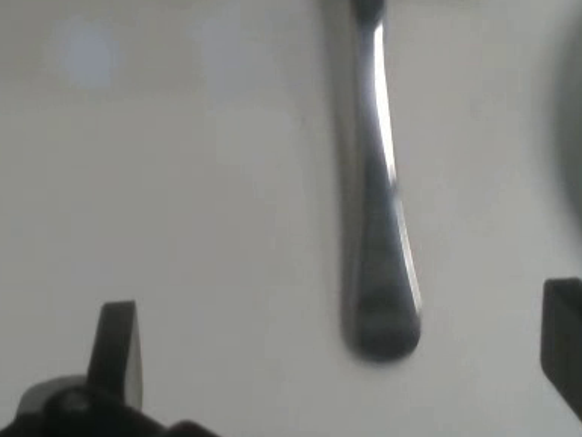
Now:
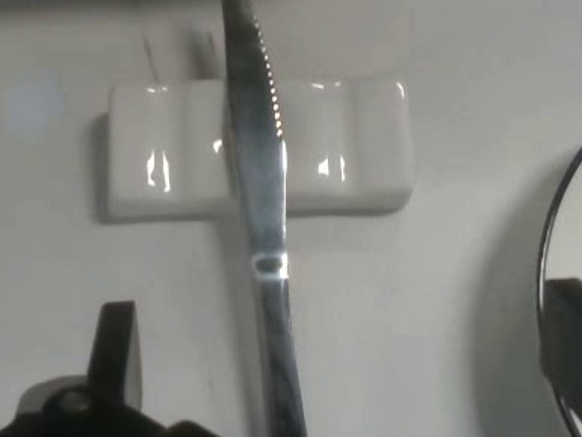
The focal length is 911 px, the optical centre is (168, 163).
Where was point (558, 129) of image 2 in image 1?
out of view
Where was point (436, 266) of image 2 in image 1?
[530, 24]
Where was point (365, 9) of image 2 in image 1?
out of view
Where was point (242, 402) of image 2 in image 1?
[334, 136]
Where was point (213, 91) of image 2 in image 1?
out of view
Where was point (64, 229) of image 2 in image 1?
out of view
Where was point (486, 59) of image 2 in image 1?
out of view
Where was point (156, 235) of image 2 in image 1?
out of view
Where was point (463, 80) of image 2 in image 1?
out of view
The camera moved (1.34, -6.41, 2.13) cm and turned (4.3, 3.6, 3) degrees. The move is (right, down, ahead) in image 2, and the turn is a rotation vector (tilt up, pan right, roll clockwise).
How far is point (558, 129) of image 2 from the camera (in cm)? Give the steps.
Same point in image 1: out of view, so can't triangulate
Depth ≈ 32.6 cm
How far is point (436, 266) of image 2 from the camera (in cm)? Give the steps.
Same point in image 1: (530, 24)
Lens distortion: small
Corrected for the turn = (530, 24) rotated by (-4.3, -3.6, -3) degrees = (457, 79)
Shift in y = 79 - 266 = -187 px
Pixels from centre = 79 - 163 = -84 px
Depth = (focal length * move down - pixels from centre * move ahead) / shift = (911 * (-6.41) - (-84) * 2.13) / (-187) = (-5839.51 - (-178.92)) / (-187) = -5660.59 / (-187) = 30.3 cm
